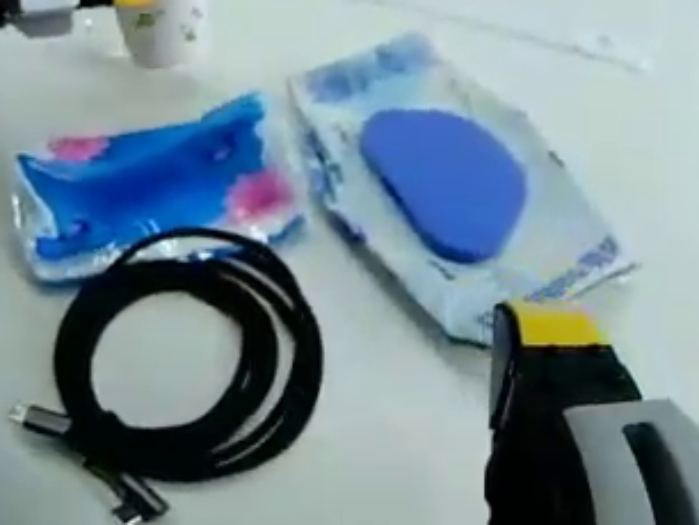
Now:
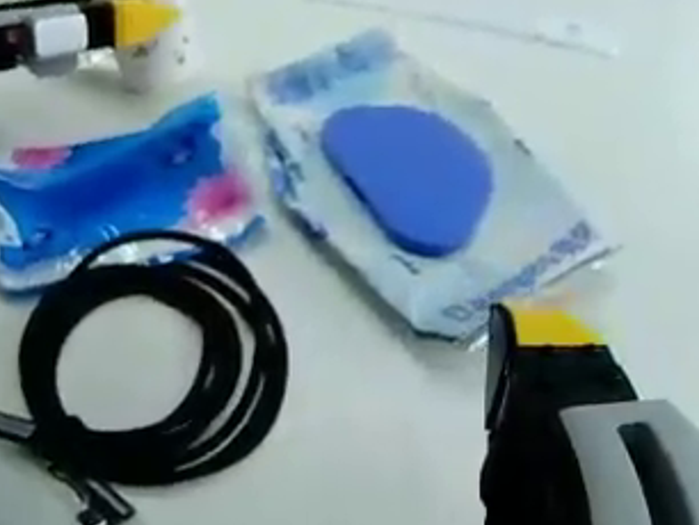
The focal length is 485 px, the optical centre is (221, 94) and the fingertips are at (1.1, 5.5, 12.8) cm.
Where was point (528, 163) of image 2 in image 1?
[561, 175]
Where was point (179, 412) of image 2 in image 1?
[216, 409]
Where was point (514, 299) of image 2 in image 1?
[532, 305]
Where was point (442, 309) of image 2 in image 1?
[475, 316]
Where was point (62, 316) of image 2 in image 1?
[98, 310]
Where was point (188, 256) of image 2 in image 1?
[227, 254]
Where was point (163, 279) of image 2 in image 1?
[201, 276]
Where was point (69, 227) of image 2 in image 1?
[107, 220]
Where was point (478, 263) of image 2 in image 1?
[510, 272]
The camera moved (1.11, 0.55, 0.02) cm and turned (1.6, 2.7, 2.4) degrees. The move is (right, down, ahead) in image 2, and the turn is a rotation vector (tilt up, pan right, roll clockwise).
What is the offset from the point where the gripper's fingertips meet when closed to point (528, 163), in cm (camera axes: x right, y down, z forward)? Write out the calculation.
Same point in image 1: (561, 175)
Lens distortion: too large to triangulate
Depth by eye: about 21.0 cm
Right of the camera: about 15.7 cm
Down from the camera: about 3.5 cm
From the fingertips = (right, down, depth) - fingertips = (15.7, 3.5, 21.0) - (1.1, 5.5, 12.8) = (14.6, -2.0, 8.2) cm
Between the fingers? no
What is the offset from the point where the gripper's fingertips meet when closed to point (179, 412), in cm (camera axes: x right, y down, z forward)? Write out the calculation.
Same point in image 1: (216, 409)
Lens distortion: too large to triangulate
Depth by eye: about 14.1 cm
Right of the camera: about -1.5 cm
Down from the camera: about 11.0 cm
From the fingertips = (right, down, depth) - fingertips = (-1.5, 11.0, 14.1) - (1.1, 5.5, 12.8) = (-2.6, 5.5, 1.3) cm
Between the fingers? no
